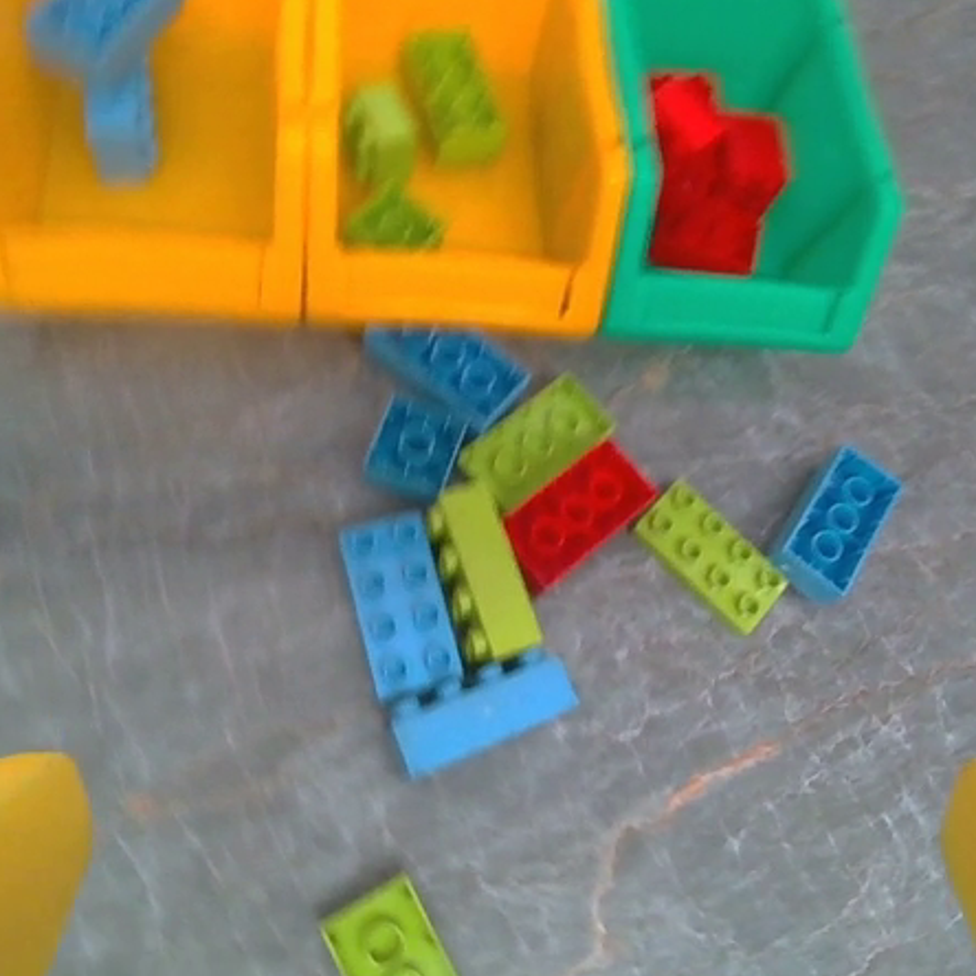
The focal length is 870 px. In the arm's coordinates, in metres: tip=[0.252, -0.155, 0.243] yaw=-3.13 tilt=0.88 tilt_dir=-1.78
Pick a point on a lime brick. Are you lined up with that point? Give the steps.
Lime brick: at (717, 563)
Going straight down, the gripper lands at: (355, 833)
Offset right in the image ≈ 0.142 m
Offset up in the image ≈ 0.104 m
Image right, in the arm's axes = (cos(yaw), sin(yaw)) = (cos(-3.13), sin(-3.13)) = (-1.000, -0.012)
Image up, in the arm's axes = (-sin(yaw), cos(yaw)) = (0.012, -1.000)
Move = offset right × image right + offset up × image up = 0.142 × (-1.000, -0.012) + 0.104 × (0.012, -1.000) = (-0.141, -0.106) m
Goal = tip + move = (0.252, -0.155) + (-0.141, -0.106) = (0.111, -0.261) m
Distance to move = √((-0.141)² + (-0.106)²) = 0.176 m
Lined up (within 0.02 m)? 0.176 ≥ 0.02, so no
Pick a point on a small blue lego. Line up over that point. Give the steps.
Small blue lego: at (458, 368)
Going straight down, the gripper lands at: (355, 833)
Offset right in the image ≈ 0.029 m
Offset up in the image ≈ 0.176 m
Image right, in the arm's axes = (cos(yaw), sin(yaw)) = (cos(-3.13), sin(-3.13)) = (-1.000, -0.012)
Image up, in the arm's axes = (-sin(yaw), cos(yaw)) = (0.012, -1.000)
Move = offset right × image right + offset up × image up = 0.029 × (-1.000, -0.012) + 0.176 × (0.012, -1.000) = (-0.027, -0.176) m
Goal = tip + move = (0.252, -0.155) + (-0.027, -0.176) = (0.225, -0.331) m
Distance to move = √((-0.027)² + (-0.176)²) = 0.178 m
Already lined up (within 0.02 m)? 0.178 ≥ 0.02, so no
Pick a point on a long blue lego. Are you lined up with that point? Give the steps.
Long blue lego: at (825, 544)
Going straight down, the gripper lands at: (355, 833)
Offset right in the image ≈ 0.187 m
Offset up in the image ≈ 0.113 m
Image right, in the arm's axes = (cos(yaw), sin(yaw)) = (cos(-3.13), sin(-3.13)) = (-1.000, -0.012)
Image up, in the arm's axes = (-sin(yaw), cos(yaw)) = (0.012, -1.000)
Move = offset right × image right + offset up × image up = 0.187 × (-1.000, -0.012) + 0.113 × (0.012, -1.000) = (-0.186, -0.115) m
Goal = tip + move = (0.252, -0.155) + (-0.186, -0.115) = (0.066, -0.270) m
Distance to move = √((-0.186)² + (-0.115)²) = 0.219 m
Lined up (within 0.02 m)? 0.219 ≥ 0.02, so no
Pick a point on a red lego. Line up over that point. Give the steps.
Red lego: at (599, 493)
Going straight down, the gripper lands at: (355, 833)
Offset right in the image ≈ 0.087 m
Offset up in the image ≈ 0.126 m
Image right, in the arm's axes = (cos(yaw), sin(yaw)) = (cos(-3.13), sin(-3.13)) = (-1.000, -0.012)
Image up, in the arm's axes = (-sin(yaw), cos(yaw)) = (0.012, -1.000)
Move = offset right × image right + offset up × image up = 0.087 × (-1.000, -0.012) + 0.126 × (0.012, -1.000) = (-0.085, -0.127) m
Goal = tip + move = (0.252, -0.155) + (-0.085, -0.127) = (0.167, -0.282) m
Distance to move = √((-0.085)² + (-0.127)²) = 0.153 m
Already lined up (within 0.02 m)? 0.153 ≥ 0.02, so no
